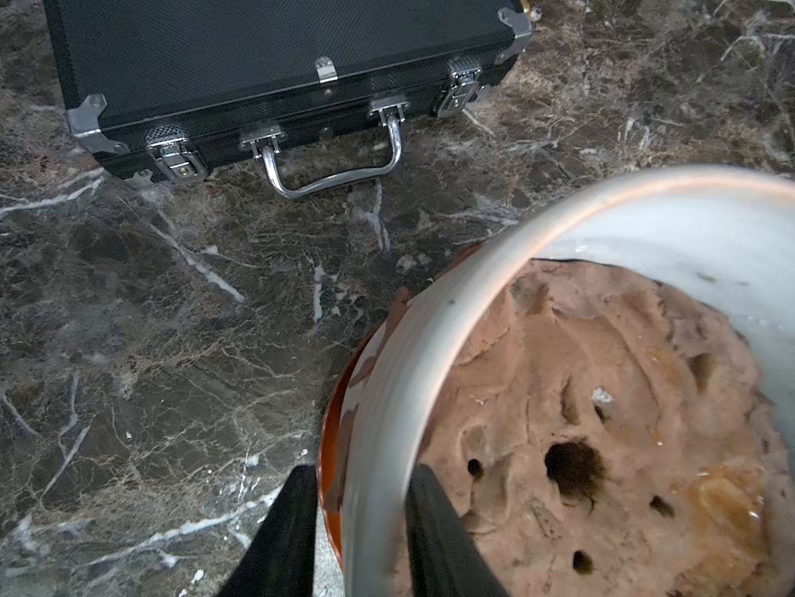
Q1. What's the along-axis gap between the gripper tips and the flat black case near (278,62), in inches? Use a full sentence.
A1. Looking down the gripper's axis, the fingertips are behind the flat black case near (278,62) by 7.0 in.

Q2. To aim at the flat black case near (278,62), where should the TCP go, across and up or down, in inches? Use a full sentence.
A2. The planar move that aligns the end effector with the flat black case near (278,62) is 2.0 in left and 4.4 in up.

